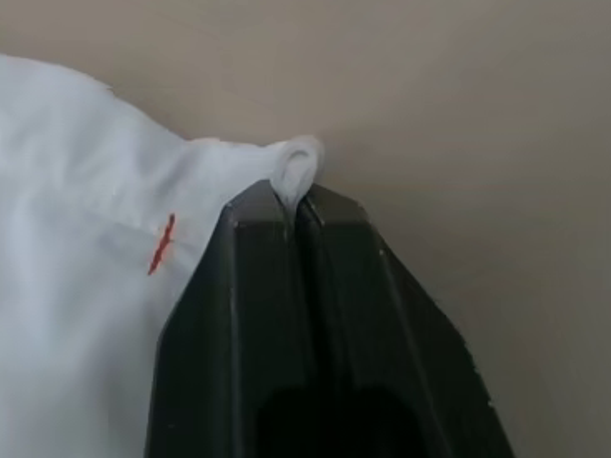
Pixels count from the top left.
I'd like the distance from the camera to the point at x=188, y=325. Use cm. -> 6.9
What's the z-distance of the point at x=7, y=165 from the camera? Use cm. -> 9.7
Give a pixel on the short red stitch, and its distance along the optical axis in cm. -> x=163, y=245, 9.7 cm
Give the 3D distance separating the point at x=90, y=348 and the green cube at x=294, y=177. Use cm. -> not visible
